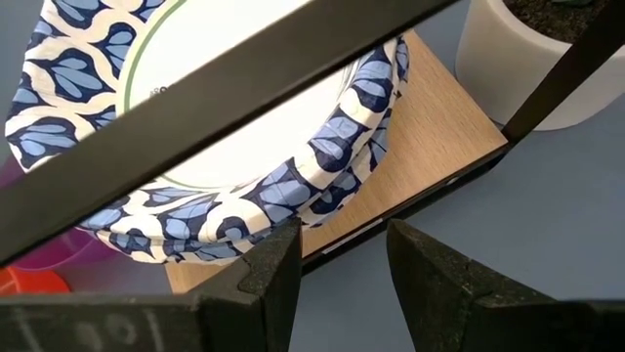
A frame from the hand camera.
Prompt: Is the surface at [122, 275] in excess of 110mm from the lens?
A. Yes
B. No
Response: A

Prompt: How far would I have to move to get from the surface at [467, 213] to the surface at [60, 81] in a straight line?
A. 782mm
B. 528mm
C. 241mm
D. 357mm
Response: C

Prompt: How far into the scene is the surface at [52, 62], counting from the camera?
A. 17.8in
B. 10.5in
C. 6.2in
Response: C

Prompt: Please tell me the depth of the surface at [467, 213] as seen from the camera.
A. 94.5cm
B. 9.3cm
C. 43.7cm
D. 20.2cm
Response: D

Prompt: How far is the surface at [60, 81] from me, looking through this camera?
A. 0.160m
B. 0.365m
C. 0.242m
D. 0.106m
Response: A

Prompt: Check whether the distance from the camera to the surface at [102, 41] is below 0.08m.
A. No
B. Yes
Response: A

